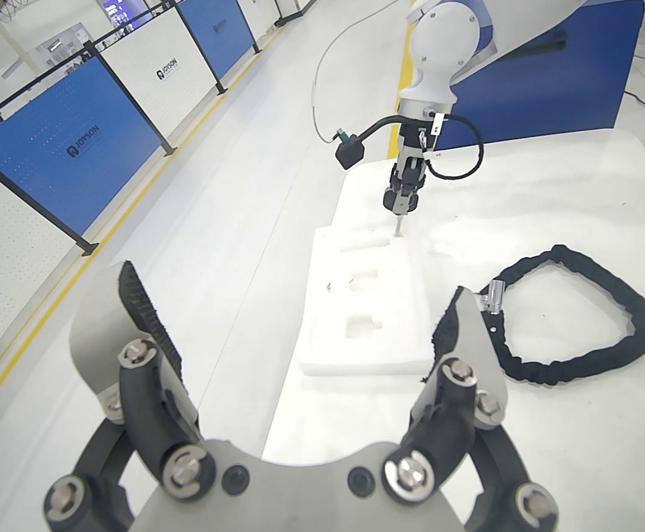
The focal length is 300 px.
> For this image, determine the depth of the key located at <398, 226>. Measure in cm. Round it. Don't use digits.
fifty-seven centimetres
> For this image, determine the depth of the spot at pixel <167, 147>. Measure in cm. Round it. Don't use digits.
three hundred thirty centimetres
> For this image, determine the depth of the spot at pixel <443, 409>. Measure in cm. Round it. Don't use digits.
seven centimetres
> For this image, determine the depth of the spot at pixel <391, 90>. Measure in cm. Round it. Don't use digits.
two hundred forty centimetres
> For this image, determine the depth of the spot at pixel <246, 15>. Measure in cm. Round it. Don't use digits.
four hundred forty-two centimetres
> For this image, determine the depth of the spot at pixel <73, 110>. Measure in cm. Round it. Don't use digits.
two hundred fifty centimetres
